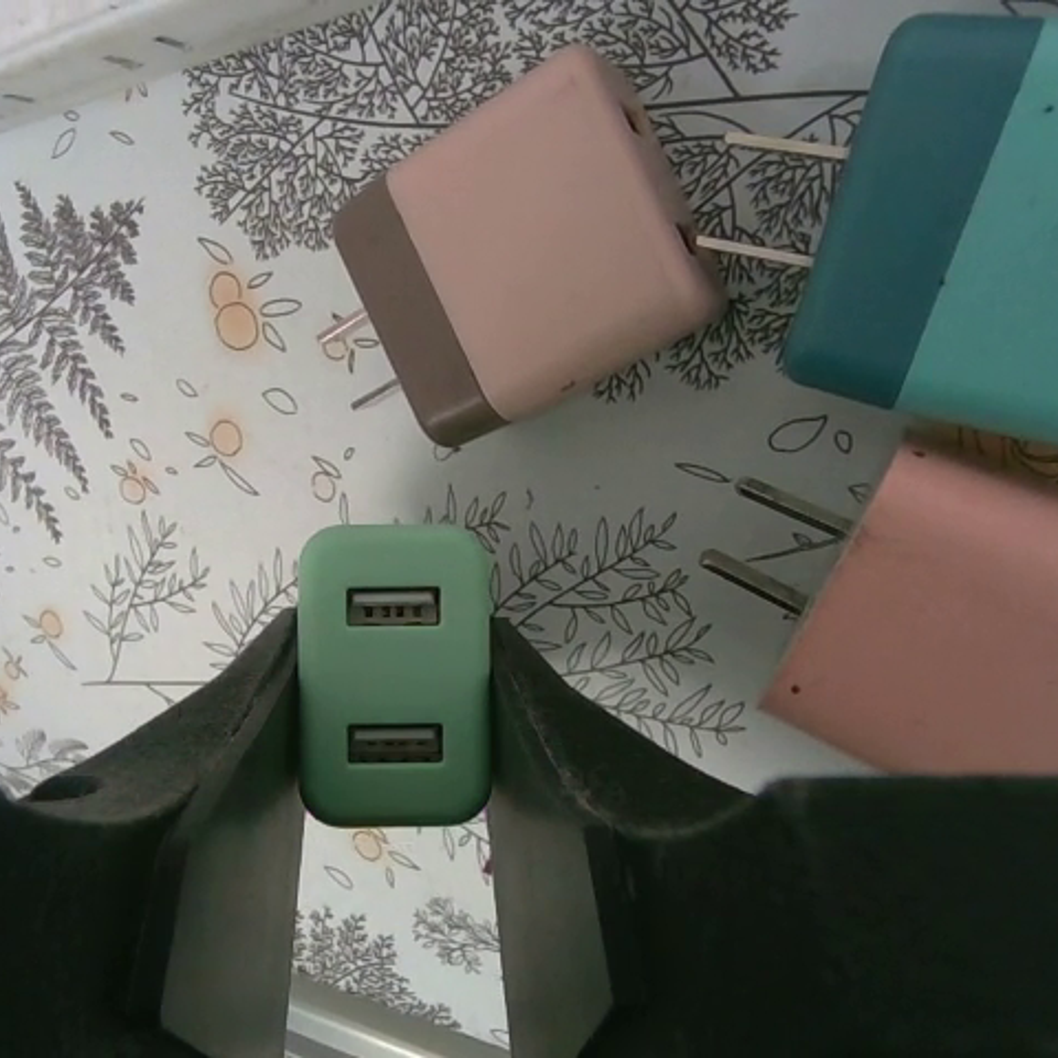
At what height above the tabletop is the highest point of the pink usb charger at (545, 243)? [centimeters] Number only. 2.7
